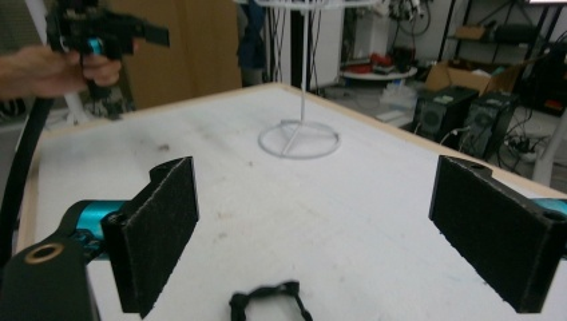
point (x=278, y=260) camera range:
0.276 m
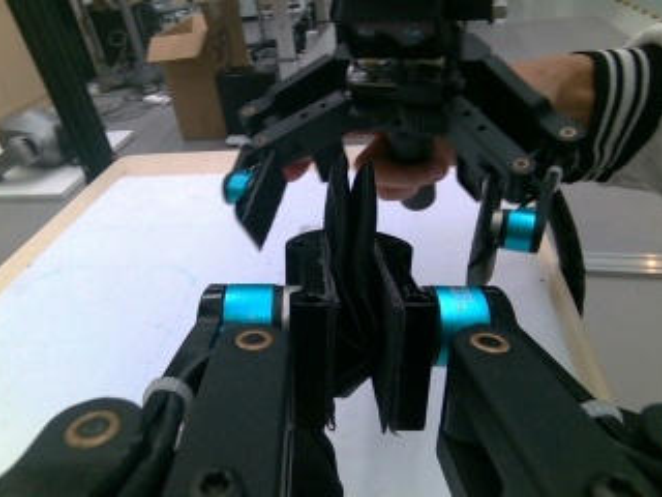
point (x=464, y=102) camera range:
0.194 m
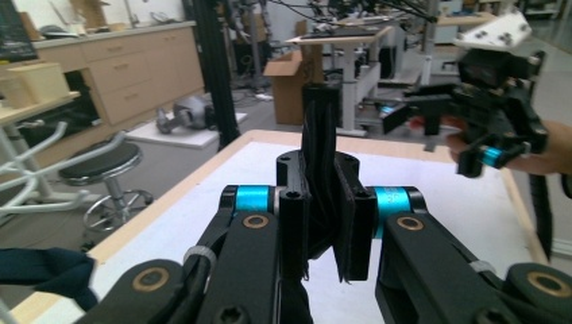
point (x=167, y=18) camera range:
3.346 m
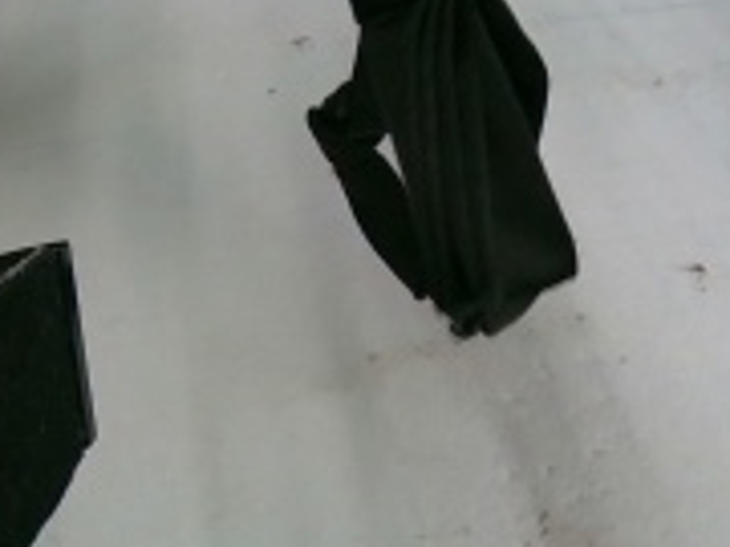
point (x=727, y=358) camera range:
0.277 m
